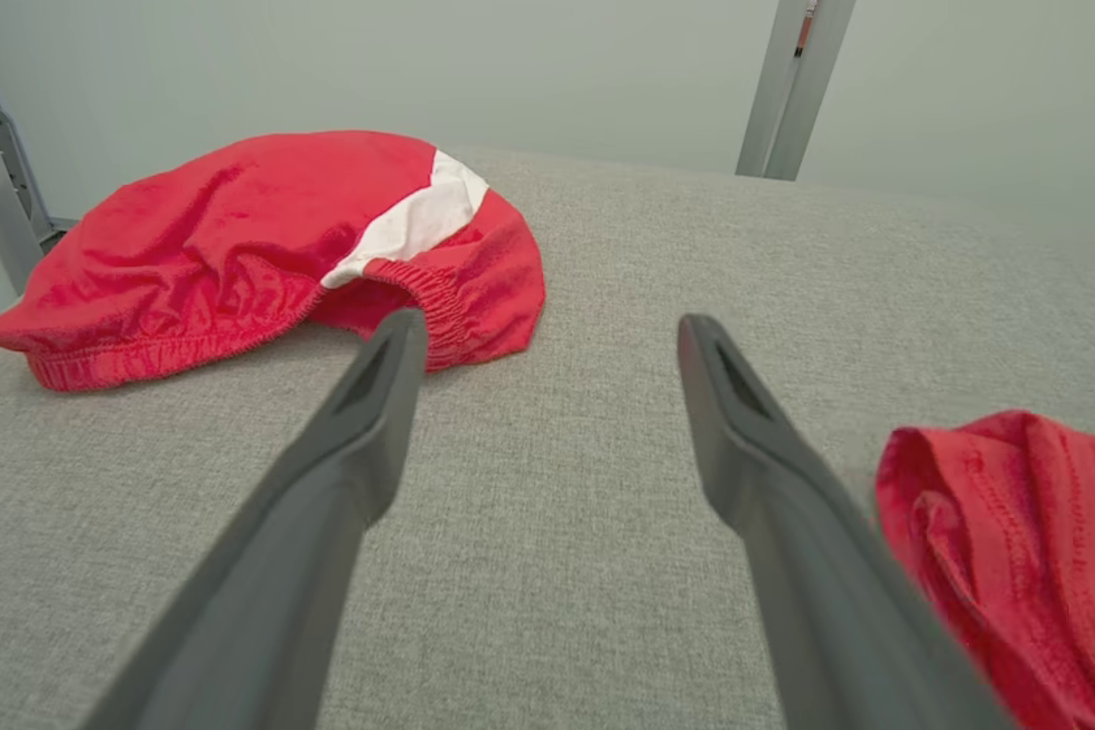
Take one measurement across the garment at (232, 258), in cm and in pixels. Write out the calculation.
True size ≈ 21.9 cm
Edges: (34, 270), (535, 242)
Size in the image = √((535 − 34)² + (270 − 242)²) = 502 px
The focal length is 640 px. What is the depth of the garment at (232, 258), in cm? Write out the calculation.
Depth = focal length × true size / size in the image = 640 × 21.9 / 502 = 27.9 cm
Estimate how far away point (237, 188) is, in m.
0.300
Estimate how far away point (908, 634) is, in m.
0.056
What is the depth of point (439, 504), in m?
0.216
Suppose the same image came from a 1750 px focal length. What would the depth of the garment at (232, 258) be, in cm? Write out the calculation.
Depth = focal length × true size / size in the image = 1750 × 21.9 / 502 = 76.3 cm
